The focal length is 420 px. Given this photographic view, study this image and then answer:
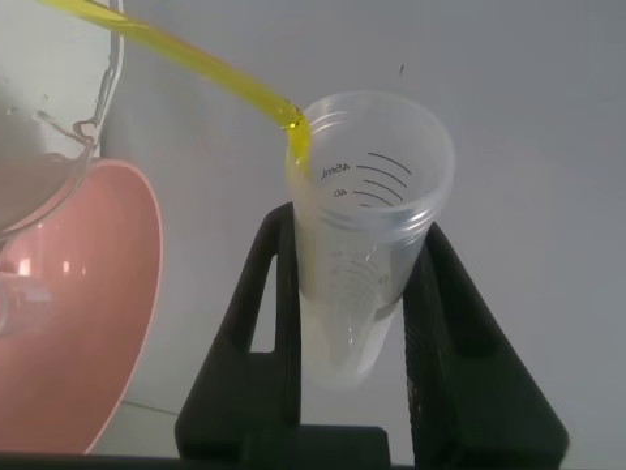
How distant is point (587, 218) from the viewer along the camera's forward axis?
0.949 feet

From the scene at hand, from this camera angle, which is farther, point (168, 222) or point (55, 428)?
point (168, 222)

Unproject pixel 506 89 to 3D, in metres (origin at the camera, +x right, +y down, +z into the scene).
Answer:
(0.122, -0.091, 0.266)

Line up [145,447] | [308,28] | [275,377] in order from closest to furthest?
[275,377] < [308,28] < [145,447]

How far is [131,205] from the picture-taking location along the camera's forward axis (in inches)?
8.92

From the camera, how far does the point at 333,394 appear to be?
35.9cm

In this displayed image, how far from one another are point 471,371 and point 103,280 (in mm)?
230

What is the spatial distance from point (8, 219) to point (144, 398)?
0.292 meters

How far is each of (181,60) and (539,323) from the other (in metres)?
0.316

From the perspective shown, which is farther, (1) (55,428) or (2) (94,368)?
(2) (94,368)

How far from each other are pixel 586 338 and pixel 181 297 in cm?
31.6

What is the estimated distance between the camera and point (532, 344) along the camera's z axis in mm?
327

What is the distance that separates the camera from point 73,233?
0.736ft

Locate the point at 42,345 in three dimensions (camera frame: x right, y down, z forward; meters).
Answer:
(-0.150, 0.061, 0.232)

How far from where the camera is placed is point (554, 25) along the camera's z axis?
25.2 centimetres

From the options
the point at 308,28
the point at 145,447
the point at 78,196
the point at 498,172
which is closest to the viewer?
the point at 78,196

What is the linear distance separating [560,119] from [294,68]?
0.173m

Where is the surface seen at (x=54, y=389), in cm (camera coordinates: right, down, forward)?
(-14.0, 8.4, 22.7)

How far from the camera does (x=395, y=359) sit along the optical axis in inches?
13.47

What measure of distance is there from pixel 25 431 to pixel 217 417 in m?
0.197

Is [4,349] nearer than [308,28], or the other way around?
[4,349]

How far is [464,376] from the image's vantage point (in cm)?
7.4

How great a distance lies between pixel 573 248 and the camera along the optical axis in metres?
0.298
